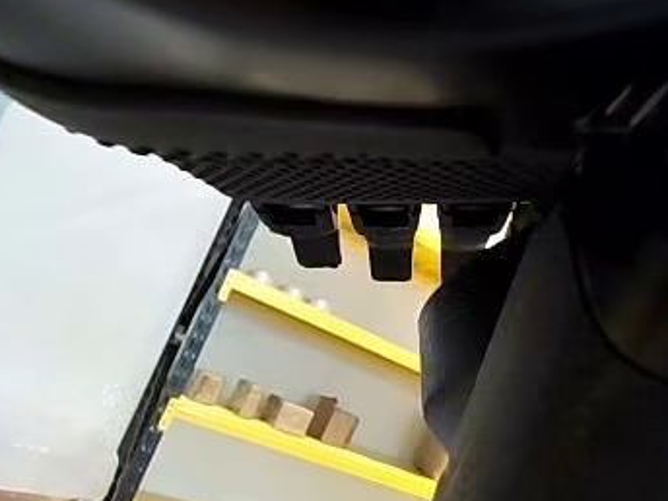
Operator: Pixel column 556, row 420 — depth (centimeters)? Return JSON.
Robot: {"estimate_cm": 6.1}
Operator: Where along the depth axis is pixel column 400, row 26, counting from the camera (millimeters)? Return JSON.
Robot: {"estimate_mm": 54}
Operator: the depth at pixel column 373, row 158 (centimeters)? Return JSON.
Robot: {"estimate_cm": 7.1}
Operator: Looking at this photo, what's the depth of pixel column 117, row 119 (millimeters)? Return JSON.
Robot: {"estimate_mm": 68}
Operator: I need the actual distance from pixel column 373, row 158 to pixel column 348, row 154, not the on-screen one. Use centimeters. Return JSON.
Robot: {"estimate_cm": 0.3}
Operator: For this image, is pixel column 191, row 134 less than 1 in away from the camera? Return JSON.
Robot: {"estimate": false}
